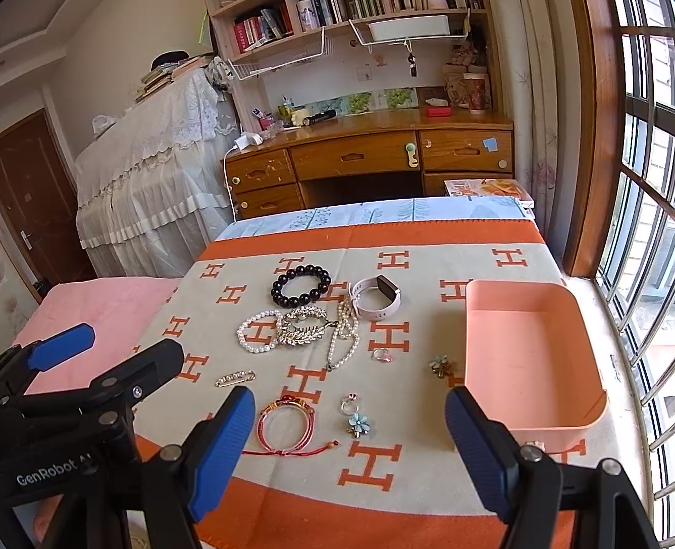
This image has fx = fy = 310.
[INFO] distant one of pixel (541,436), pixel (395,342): Pixel (395,342)
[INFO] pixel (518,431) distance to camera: 17.3 cm
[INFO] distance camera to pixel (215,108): 126.0 cm
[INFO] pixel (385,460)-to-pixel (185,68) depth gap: 94.6 cm
